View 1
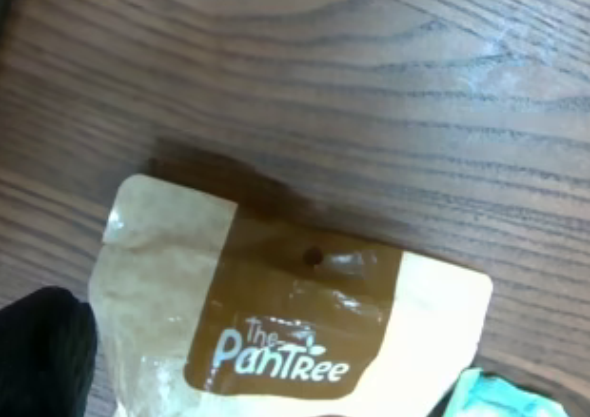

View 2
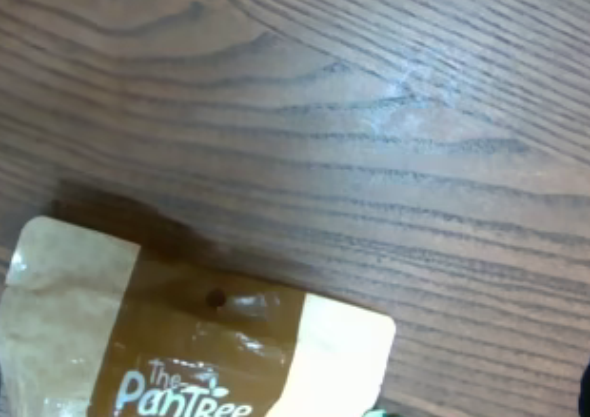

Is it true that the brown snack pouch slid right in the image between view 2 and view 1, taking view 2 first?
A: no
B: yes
B: yes
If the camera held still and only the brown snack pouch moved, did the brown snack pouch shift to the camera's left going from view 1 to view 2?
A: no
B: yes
B: yes
